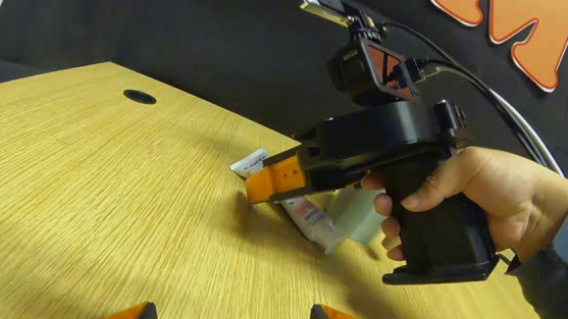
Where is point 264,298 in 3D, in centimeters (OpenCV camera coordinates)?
(-1.1, 11.6, 22.1)

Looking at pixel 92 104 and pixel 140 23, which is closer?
pixel 92 104

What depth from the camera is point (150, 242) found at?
0.709 ft

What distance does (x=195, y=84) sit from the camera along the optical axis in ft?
2.008

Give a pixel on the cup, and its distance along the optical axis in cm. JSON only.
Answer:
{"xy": [358, 213], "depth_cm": 36.7}

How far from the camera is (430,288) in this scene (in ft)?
1.157

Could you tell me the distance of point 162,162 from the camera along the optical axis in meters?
0.329

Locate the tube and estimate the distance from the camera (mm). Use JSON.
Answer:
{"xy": [315, 222], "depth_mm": 316}

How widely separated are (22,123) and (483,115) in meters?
0.792

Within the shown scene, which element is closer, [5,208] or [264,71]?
[5,208]

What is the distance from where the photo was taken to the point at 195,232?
0.253 meters

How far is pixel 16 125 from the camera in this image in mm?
242

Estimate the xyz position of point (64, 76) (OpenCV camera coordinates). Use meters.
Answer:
(-0.335, -0.152, 0.410)

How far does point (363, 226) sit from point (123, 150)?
286 mm

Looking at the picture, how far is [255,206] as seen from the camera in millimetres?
341

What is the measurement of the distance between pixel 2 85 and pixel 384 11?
632mm

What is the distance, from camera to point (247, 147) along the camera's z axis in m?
0.495

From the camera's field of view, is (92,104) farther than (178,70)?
No

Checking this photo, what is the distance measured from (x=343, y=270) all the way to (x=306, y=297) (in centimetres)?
7.4
